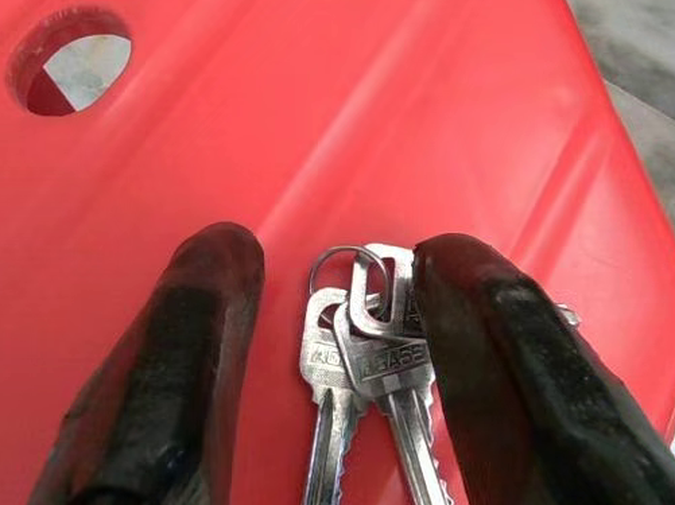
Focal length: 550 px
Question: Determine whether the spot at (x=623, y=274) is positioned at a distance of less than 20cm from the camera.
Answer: yes

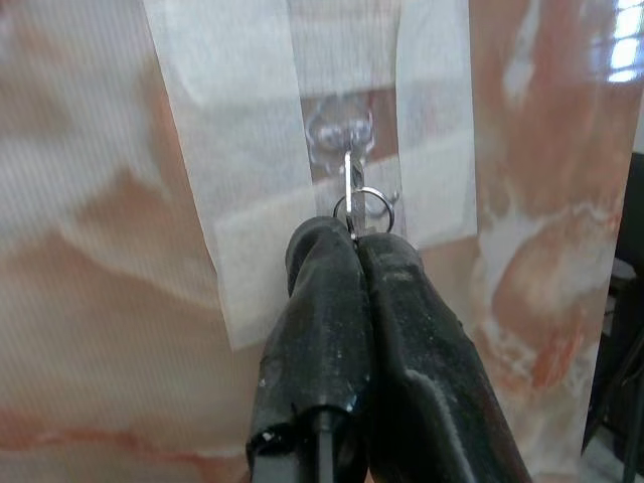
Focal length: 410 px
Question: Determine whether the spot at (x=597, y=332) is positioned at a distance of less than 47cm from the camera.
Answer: yes

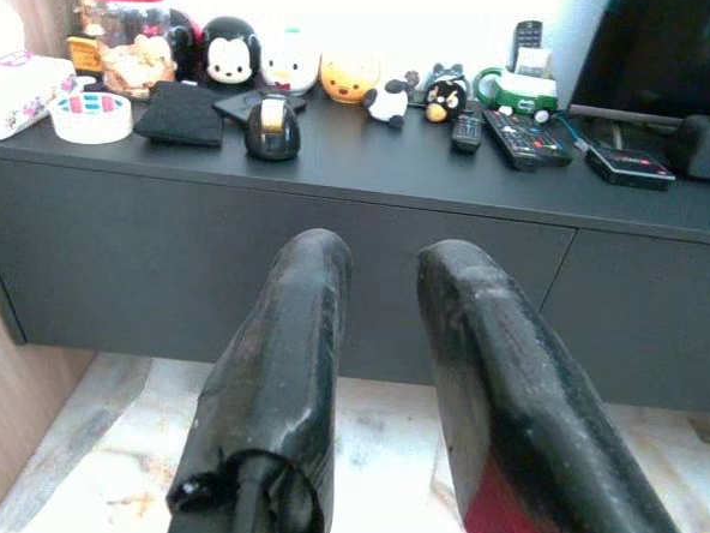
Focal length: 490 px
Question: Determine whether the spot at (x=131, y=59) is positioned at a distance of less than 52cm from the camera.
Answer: no

